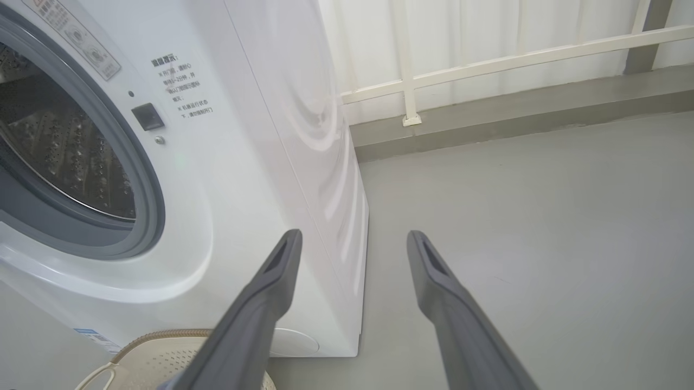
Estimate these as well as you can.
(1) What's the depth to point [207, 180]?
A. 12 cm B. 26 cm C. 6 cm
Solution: B
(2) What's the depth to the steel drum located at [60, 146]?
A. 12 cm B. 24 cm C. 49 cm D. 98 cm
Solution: C
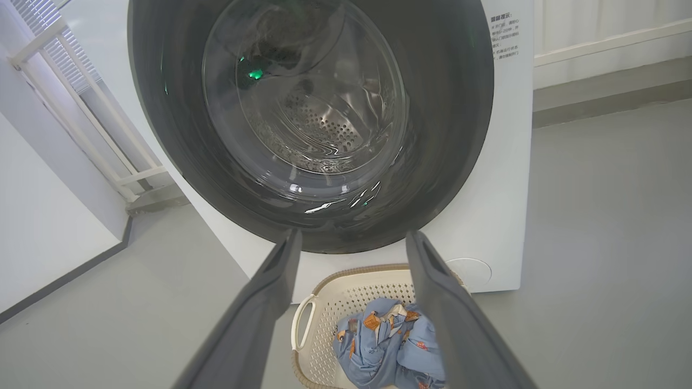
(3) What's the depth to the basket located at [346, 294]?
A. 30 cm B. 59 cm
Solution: B
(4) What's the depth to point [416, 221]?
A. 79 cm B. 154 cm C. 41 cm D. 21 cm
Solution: C
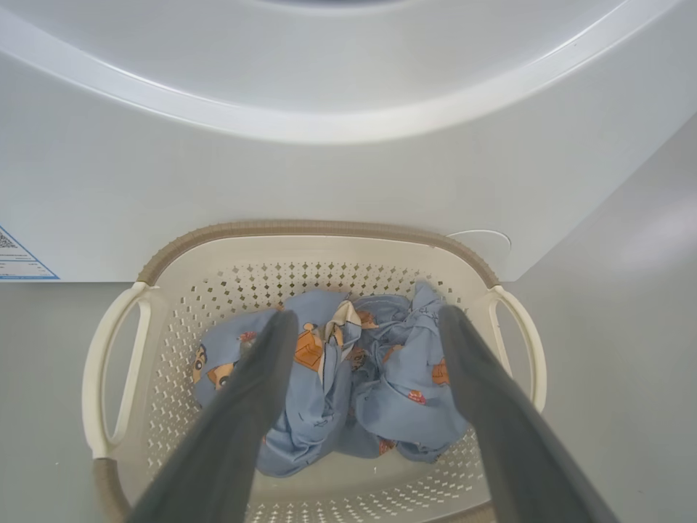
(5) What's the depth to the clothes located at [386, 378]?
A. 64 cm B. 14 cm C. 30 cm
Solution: C
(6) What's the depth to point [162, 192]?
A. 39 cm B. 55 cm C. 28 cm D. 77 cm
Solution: C
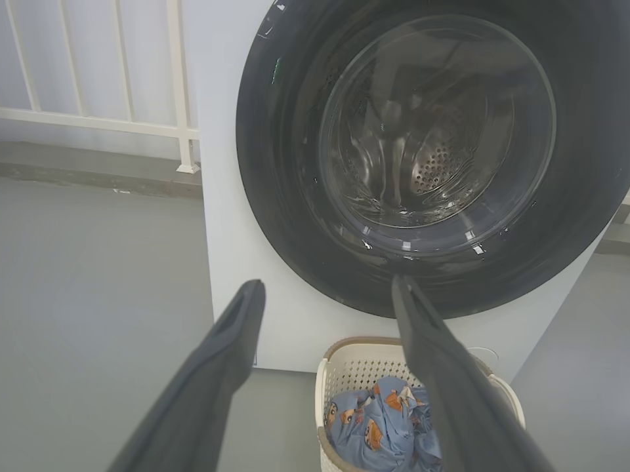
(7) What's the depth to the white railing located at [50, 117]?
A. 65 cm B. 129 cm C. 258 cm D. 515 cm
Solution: B
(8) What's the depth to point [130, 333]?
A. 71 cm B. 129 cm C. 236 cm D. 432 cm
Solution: A
